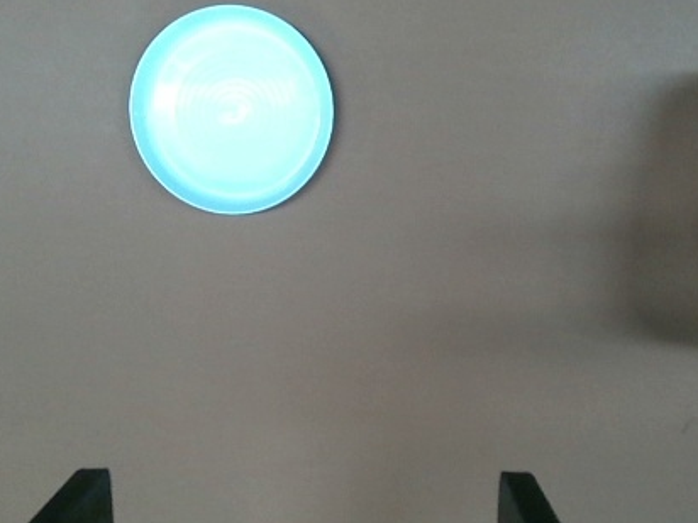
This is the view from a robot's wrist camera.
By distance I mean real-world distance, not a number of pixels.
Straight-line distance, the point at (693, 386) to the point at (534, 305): one hundred eighty millimetres.
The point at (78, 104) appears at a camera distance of six hundred eight millimetres.
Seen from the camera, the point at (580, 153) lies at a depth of six hundred six millimetres.
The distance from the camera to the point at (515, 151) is six hundred seven millimetres.
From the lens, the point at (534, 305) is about six hundred thirty-two millimetres away.
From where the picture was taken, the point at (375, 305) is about six hundred thirty-five millimetres away.
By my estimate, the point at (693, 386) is six hundred forty-three millimetres from the camera.
